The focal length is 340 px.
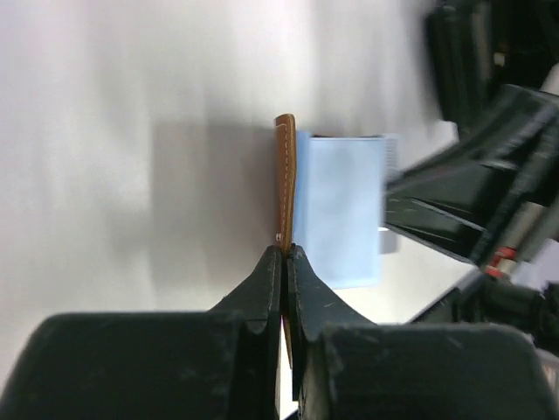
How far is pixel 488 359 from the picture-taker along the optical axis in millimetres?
31

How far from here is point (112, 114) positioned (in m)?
0.140

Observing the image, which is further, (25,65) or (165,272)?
(165,272)

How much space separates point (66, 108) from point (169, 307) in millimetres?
100

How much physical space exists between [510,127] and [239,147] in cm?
14.8

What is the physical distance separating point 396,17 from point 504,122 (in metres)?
0.129

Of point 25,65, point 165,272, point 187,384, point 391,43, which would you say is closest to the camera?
point 187,384

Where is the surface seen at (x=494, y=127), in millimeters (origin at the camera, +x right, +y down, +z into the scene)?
(121, -48, 194)

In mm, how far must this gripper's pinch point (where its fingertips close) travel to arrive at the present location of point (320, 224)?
56

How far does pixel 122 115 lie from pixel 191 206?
0.052 metres

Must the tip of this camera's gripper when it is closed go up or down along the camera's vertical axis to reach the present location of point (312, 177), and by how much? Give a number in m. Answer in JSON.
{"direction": "up", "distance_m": 0.038}

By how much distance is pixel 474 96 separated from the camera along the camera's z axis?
28.8 cm

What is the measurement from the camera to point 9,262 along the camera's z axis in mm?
124

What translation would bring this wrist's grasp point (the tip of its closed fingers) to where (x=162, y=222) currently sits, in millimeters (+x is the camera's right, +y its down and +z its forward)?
(-59, -13, 12)

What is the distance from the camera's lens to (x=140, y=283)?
158 millimetres

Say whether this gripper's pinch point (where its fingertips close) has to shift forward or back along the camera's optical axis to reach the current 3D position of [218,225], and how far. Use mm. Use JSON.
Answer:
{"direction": "forward", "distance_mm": 33}

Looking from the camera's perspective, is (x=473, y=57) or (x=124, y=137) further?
(x=473, y=57)

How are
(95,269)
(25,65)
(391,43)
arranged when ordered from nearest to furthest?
(25,65)
(95,269)
(391,43)

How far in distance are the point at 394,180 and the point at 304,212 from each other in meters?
0.065

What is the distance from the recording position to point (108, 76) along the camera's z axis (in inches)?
5.39

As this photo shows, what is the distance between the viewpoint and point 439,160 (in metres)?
0.208

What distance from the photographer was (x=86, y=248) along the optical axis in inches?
5.53

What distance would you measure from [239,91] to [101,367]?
6.56 inches

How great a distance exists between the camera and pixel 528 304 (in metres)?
0.430

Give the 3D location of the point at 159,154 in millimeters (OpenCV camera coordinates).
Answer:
(-57, -26, 156)

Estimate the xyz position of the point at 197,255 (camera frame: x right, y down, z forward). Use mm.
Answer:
(-44, 23, 176)

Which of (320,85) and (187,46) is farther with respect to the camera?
(320,85)
